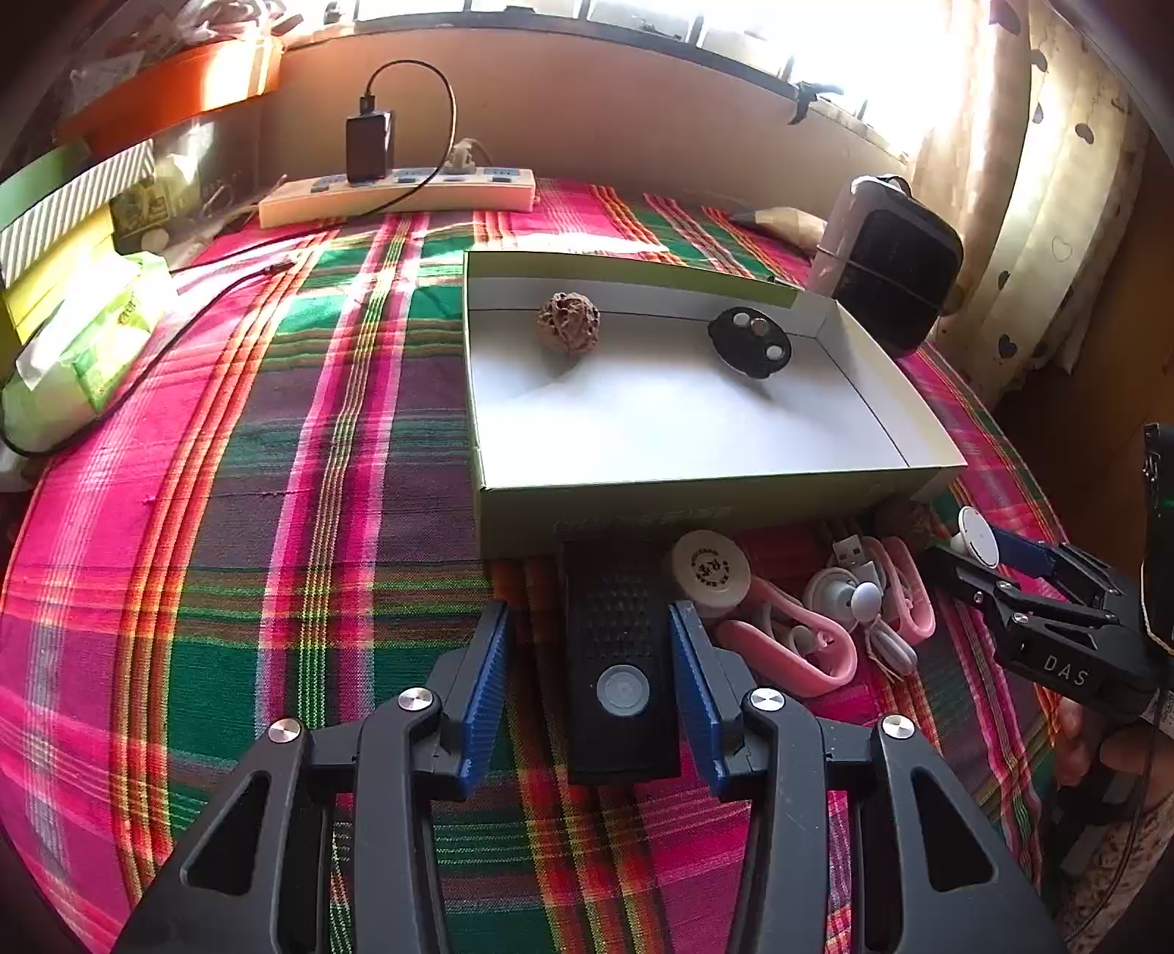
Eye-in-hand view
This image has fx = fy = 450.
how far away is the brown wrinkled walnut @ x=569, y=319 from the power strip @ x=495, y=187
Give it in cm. 23.2 cm
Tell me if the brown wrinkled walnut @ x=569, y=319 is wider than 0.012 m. Yep
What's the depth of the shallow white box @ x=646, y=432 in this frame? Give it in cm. 18.5 cm
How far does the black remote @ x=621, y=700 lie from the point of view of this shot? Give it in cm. 10.1 cm
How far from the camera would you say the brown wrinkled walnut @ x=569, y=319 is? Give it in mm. 186 mm
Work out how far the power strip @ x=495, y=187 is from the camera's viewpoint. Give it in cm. 31.0 cm
